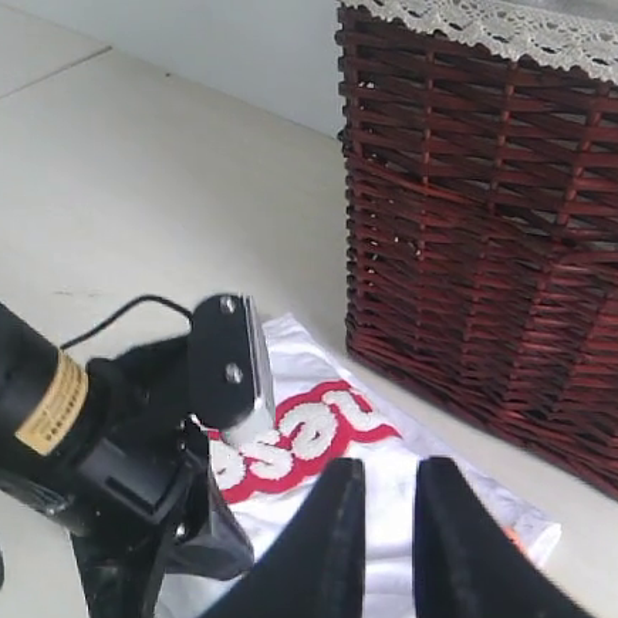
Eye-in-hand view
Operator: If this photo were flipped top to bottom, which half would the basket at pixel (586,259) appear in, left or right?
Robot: Right
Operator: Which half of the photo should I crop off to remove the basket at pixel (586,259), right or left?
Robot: Right
